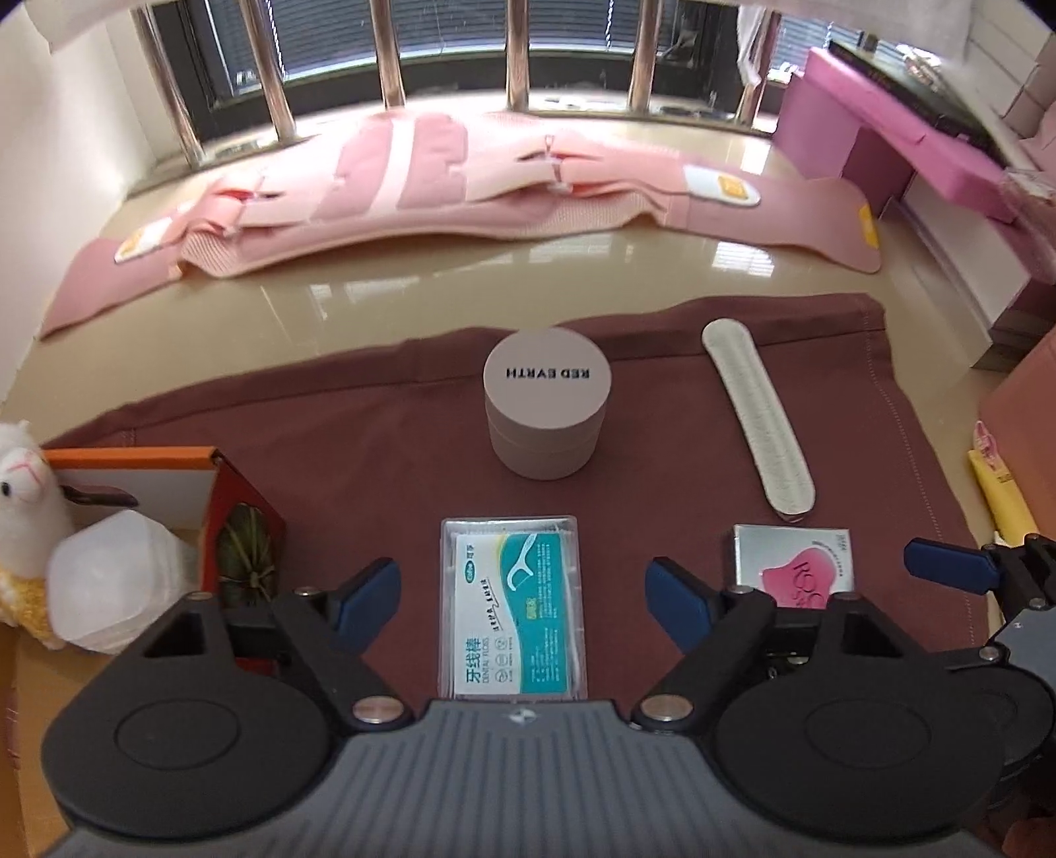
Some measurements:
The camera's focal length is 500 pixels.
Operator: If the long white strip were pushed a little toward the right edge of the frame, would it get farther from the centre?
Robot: yes
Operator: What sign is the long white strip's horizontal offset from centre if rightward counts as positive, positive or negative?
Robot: positive
